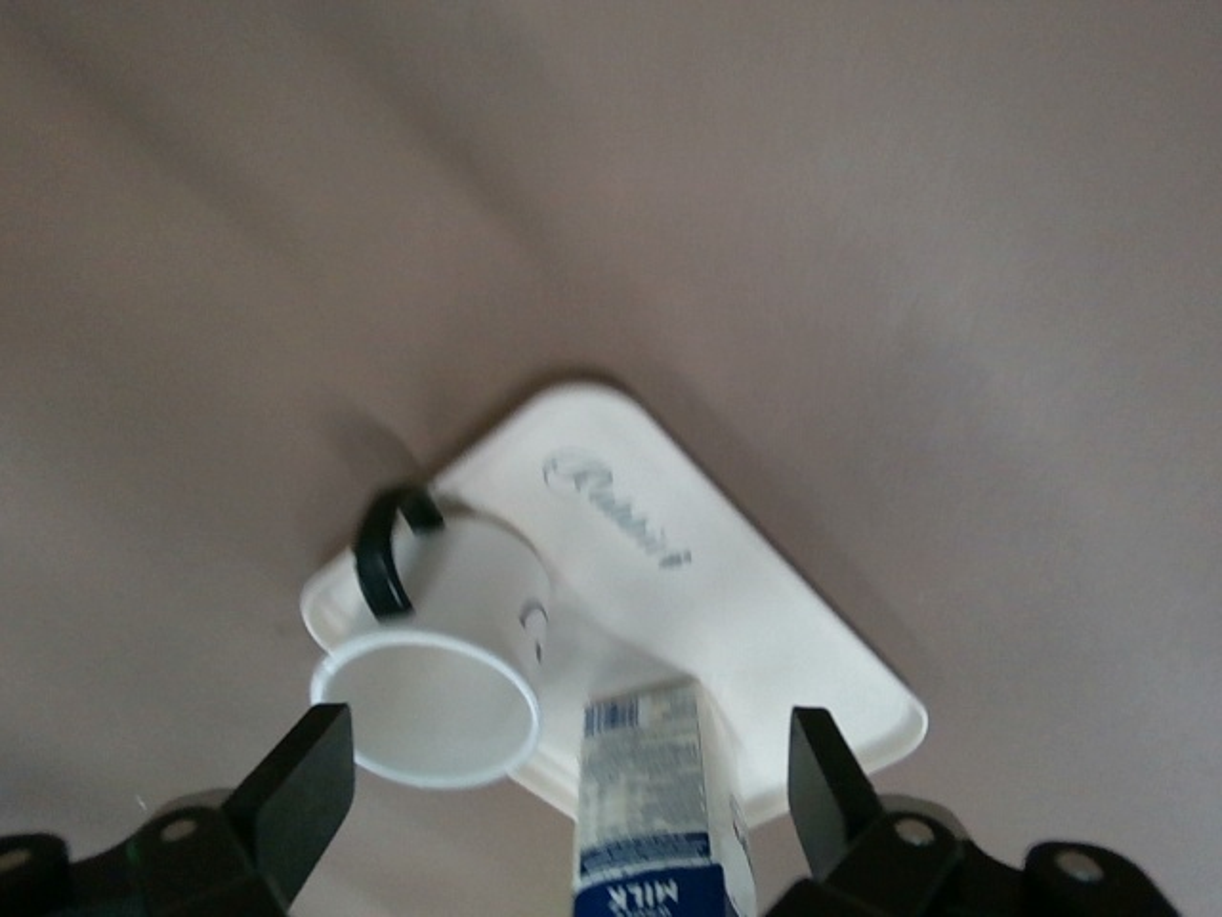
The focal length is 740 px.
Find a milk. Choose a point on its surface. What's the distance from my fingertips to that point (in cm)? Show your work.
Where the fingertips would meet: at (570, 746), depth ~ 16.4 cm
Milk: at (650, 812), depth ~ 33.8 cm
Forward = object depth - fingertip depth = 33.8 - 16.4 = 17.4 cm
Right of the fingertips ~ 2.5 cm
Down from the fingertips ~ 9.7 cm
Straight-line distance = sqrt(forward**2 + right**2 + down**2) = sqrt(17.4**2 + 2.5**2 + 9.7**2) = 20.1 cm
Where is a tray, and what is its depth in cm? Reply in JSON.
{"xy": [764, 612], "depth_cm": 38.7}
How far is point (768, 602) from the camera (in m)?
0.384
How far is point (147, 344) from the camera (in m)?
0.316
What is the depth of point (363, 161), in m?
0.276
